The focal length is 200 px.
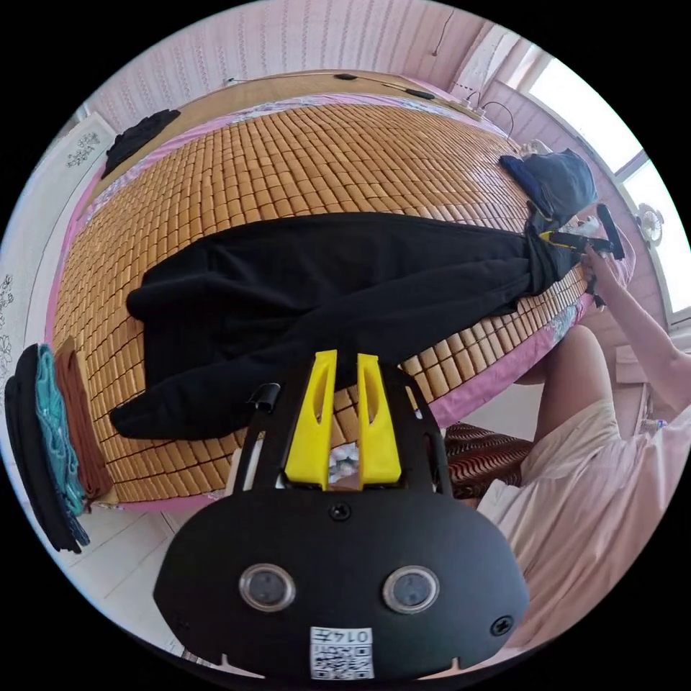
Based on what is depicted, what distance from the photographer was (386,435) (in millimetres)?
73

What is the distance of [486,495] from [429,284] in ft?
1.063

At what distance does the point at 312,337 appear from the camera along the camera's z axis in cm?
21.5

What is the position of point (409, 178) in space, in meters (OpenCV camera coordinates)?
(0.120, -0.331, 0.293)

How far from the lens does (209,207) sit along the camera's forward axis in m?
0.237

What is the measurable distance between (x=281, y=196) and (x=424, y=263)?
0.244 m

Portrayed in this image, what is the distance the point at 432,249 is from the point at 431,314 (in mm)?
109

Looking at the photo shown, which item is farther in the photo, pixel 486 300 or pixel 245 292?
pixel 486 300

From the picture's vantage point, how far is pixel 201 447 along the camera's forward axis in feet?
0.642

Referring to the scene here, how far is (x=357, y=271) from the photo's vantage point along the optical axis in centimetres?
24.1

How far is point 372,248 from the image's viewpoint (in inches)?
9.73

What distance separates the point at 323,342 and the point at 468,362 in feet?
0.635

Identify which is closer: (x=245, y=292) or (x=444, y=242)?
(x=245, y=292)

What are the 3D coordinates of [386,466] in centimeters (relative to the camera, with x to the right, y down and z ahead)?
(1.3, 3.9, 6.3)

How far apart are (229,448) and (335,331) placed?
0.186 meters

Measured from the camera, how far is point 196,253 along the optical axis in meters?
0.213

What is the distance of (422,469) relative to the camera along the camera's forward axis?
0.199 ft

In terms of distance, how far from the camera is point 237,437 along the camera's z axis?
20.2cm

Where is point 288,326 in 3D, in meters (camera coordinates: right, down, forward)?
(-0.065, -0.028, 0.219)

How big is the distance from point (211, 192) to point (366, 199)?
0.902 feet
